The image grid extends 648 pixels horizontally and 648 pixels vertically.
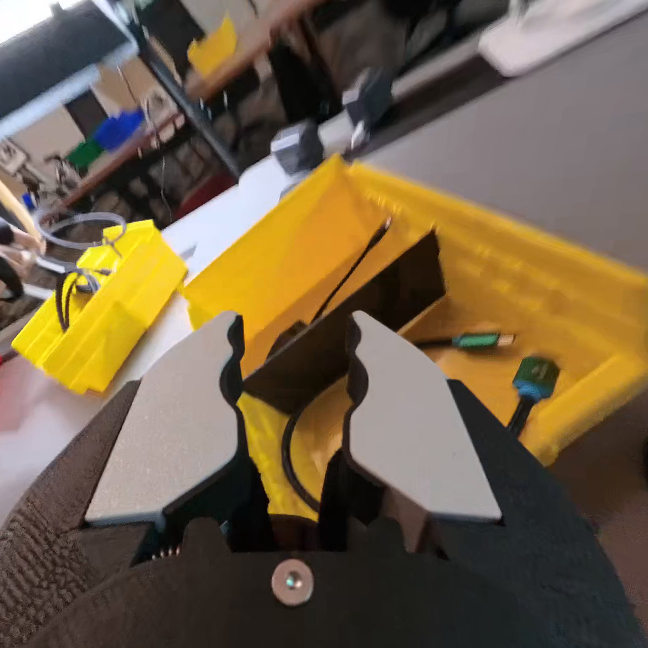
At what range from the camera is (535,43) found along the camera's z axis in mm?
496

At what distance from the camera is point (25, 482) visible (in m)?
0.48

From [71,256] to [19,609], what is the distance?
4010 mm

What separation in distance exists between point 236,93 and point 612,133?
166.6cm

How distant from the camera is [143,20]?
240.7cm

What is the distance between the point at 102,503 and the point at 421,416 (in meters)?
0.07

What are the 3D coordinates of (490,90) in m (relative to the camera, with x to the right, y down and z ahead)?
(0.208, -0.298, 0.490)

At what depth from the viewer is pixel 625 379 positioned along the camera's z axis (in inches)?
7.57

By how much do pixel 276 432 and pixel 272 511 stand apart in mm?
70

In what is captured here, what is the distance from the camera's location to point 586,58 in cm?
43.7

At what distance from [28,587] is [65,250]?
3485 mm

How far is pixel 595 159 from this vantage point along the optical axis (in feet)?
1.14

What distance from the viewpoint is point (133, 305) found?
0.55 metres

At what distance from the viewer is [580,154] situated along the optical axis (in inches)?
14.07

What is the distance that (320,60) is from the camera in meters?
1.79

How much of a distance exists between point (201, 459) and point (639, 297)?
0.643 ft

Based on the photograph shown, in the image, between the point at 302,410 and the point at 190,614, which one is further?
the point at 302,410

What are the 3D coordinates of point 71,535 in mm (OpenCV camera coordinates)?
(-43, 36, 53)

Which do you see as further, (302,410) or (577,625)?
(302,410)

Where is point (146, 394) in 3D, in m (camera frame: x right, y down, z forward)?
(-0.045, 0.018, 0.083)
